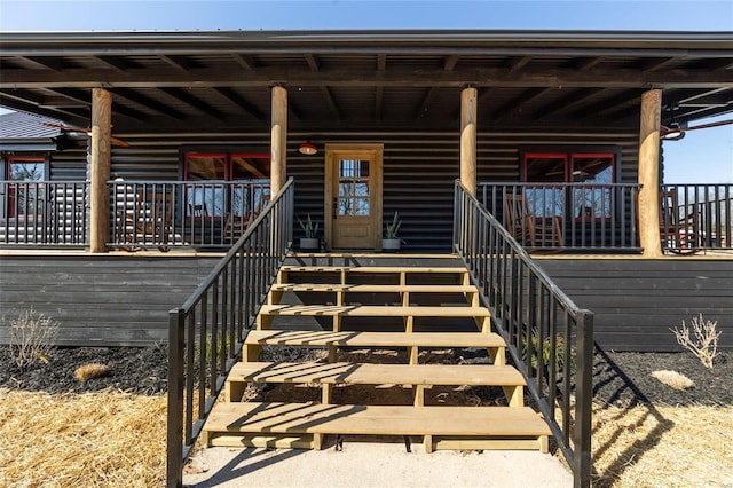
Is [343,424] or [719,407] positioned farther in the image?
[719,407]

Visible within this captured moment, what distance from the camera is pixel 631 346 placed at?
3902 millimetres

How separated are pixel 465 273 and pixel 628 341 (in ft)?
6.42

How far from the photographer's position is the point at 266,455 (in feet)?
7.14

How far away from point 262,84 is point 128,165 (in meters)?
3.67

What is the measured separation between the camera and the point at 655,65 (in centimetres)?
427

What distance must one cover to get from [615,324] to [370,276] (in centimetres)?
264

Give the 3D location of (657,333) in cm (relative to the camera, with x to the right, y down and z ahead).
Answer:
(308, 95, 391)

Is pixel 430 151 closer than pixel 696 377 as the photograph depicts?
No

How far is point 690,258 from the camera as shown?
3938 mm

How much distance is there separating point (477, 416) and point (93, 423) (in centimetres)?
268

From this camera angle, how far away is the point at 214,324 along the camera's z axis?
92.2 inches

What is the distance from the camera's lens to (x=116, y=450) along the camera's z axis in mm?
2299

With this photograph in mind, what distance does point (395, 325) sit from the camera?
4191 millimetres

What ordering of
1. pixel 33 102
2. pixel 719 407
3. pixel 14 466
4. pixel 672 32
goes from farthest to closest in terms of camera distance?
pixel 33 102 > pixel 672 32 > pixel 719 407 > pixel 14 466

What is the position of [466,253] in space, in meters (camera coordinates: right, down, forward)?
(1.03, 0.10, 3.82)

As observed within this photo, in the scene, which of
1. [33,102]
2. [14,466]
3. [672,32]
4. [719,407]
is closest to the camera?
[14,466]

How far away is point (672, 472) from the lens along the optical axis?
214 cm

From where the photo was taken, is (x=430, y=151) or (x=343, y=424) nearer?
(x=343, y=424)

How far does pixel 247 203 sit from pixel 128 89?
7.11 feet

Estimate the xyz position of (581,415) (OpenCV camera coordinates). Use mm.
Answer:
(1085, 865, 1871)

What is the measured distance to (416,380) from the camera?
2.50 m

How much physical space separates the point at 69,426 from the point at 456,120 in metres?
6.07
